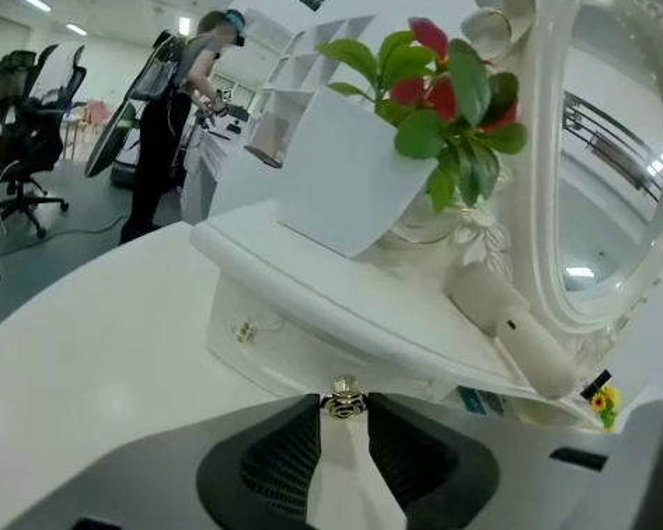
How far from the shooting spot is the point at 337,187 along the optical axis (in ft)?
0.331

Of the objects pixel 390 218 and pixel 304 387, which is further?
pixel 304 387

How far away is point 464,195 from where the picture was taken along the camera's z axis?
95mm

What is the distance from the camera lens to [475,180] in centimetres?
8.9

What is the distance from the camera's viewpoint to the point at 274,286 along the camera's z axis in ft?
0.248

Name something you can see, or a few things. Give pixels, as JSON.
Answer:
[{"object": "mirror", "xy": [613, 191]}, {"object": "small metal drawer knob", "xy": [344, 397]}]

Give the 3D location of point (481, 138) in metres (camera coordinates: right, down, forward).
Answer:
(0.073, -0.066, 0.086)

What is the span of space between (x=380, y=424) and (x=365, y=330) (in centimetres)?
4.7

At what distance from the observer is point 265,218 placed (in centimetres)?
11.5

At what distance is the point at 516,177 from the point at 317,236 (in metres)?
0.198

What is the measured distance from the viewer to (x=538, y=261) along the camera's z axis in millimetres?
177

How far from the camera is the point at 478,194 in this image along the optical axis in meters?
0.093

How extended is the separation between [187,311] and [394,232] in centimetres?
19.3

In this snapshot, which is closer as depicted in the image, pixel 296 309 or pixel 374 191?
pixel 296 309

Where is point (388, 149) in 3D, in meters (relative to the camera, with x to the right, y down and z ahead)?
(0.025, -0.052, 0.088)

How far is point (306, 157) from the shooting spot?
0.097 meters

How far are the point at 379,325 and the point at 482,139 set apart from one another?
4.15 inches

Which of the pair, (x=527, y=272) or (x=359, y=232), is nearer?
(x=359, y=232)
